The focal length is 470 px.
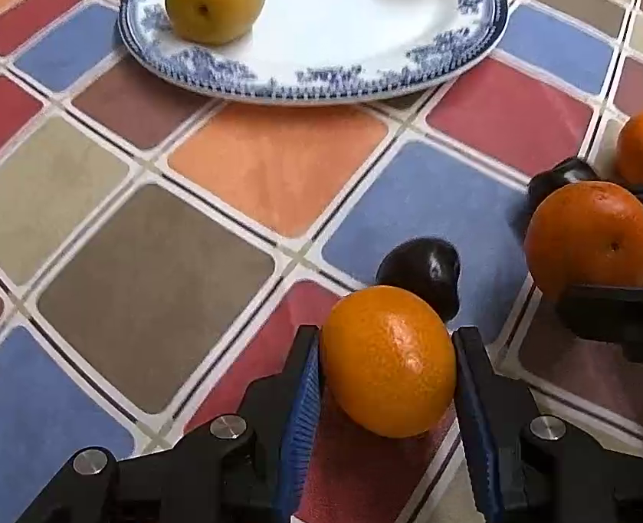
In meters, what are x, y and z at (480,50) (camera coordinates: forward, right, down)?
(0.196, 0.073, -0.099)

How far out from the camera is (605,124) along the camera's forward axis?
196mm

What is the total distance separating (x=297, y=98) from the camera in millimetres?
180

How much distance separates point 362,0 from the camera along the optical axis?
0.762 feet

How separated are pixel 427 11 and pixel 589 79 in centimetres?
9.8

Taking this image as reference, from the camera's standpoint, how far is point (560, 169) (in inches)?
6.06

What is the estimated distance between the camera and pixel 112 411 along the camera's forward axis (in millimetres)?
137

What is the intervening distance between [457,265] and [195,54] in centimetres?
15.2

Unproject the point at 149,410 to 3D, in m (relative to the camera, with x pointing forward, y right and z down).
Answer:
(0.138, -0.055, 0.047)

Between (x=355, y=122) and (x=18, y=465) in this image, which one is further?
(x=355, y=122)

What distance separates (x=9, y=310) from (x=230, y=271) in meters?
0.091

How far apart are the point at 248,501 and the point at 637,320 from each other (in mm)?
101

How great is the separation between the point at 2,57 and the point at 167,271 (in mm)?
202

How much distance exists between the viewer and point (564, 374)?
14.2cm

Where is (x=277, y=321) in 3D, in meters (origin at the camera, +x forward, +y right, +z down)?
(0.153, -0.015, 0.020)

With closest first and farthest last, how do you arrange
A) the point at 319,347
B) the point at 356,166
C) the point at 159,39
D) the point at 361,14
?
the point at 319,347, the point at 356,166, the point at 159,39, the point at 361,14

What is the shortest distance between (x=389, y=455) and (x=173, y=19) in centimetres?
20.1

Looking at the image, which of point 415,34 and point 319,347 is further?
point 415,34

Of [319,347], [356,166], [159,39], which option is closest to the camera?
[319,347]

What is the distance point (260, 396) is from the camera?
9.7cm

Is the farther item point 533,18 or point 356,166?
point 533,18

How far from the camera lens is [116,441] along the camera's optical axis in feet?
0.436

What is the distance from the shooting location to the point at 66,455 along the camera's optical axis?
129mm
